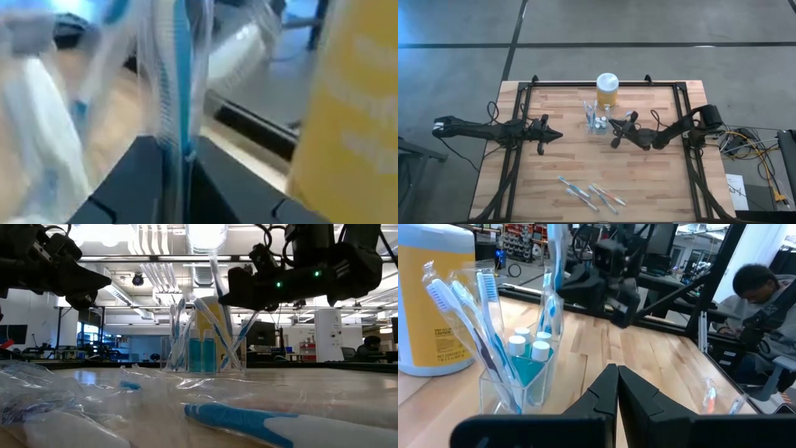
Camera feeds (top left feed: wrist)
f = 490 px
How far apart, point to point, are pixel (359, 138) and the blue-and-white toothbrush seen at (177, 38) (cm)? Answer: 13.5 centimetres
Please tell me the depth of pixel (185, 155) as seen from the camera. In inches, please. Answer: 4.0 inches
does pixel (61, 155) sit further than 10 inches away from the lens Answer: no
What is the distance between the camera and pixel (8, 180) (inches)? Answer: 13.7 inches
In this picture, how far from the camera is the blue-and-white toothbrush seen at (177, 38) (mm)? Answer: 100 millimetres
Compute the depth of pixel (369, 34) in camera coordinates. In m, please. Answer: 0.200 metres
